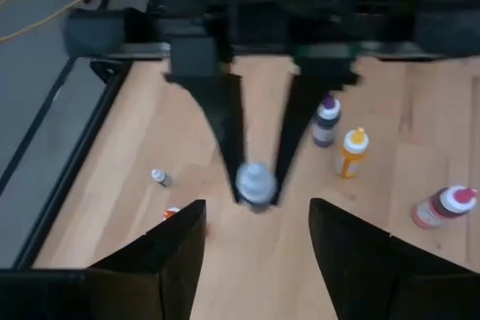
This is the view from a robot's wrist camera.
The along-axis distance from the fingertips to the tiny bottle near x=327, y=116 works out to 0.280 m.
With respect to the fingers, the cap near x=355, y=137 is located on the right.
Ignoring sideways offset, the cap near x=355, y=137 is ahead of the fingertips along the tool axis by 0.238 m.
To center on the tiny bottle near x=327, y=116, the arm must translate right.
